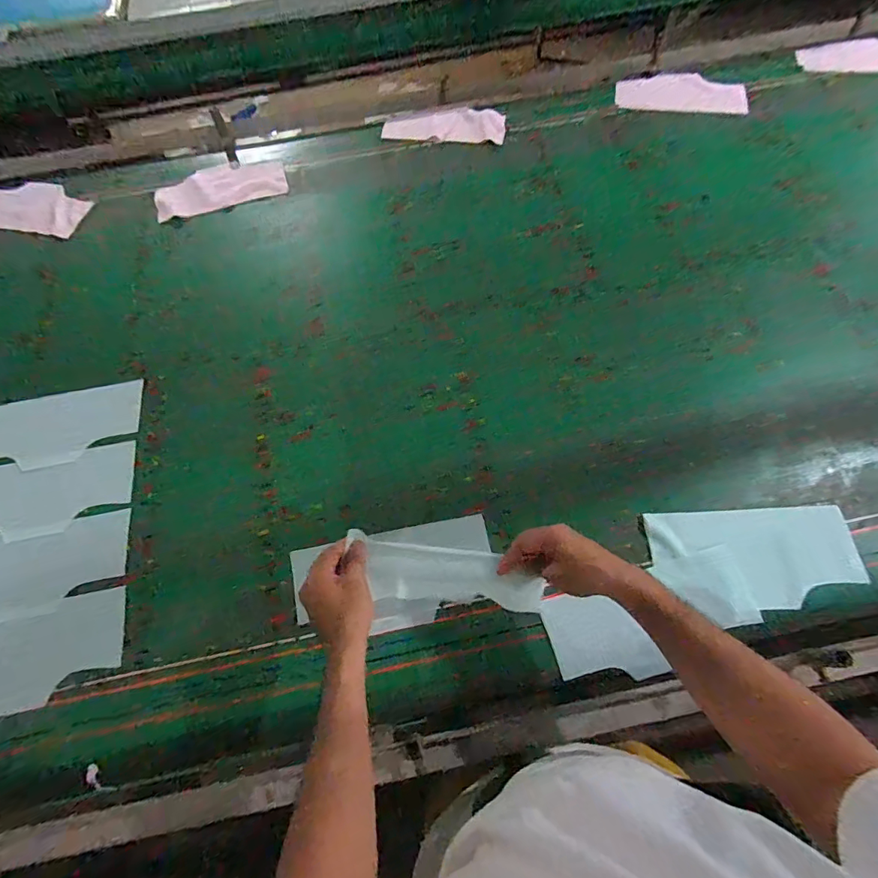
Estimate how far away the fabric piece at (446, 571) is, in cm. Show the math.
Edges: (347, 545), (541, 578)
True size ~ 26.6 cm
Size in pixels = sqrt((541 - 347)**2 + (578 - 545)**2) = 197 px
Focal length ~ 450 px
Distance from the camera = focal length * true size / size in pixels = 450 * 26.6 / 197 = 60.8 cm
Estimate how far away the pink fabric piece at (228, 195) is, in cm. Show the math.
Edges: (155, 204), (285, 172)
True size ~ 29.7 cm
Size in pixels = sqrt((285 - 155)**2 + (204 - 172)**2) = 134 px
Distance from the camera = focal length * true size / size in pixels = 450 * 29.7 / 134 = 99.7 cm
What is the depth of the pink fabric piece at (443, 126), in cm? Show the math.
Edges: (383, 124), (506, 127)
True size ~ 28.2 cm
Size in pixels = sqrt((506 - 383)**2 + (127 - 124)**2) = 123 px
Distance from the camera = focal length * true size / size in pixels = 450 * 28.2 / 123 = 103.2 cm
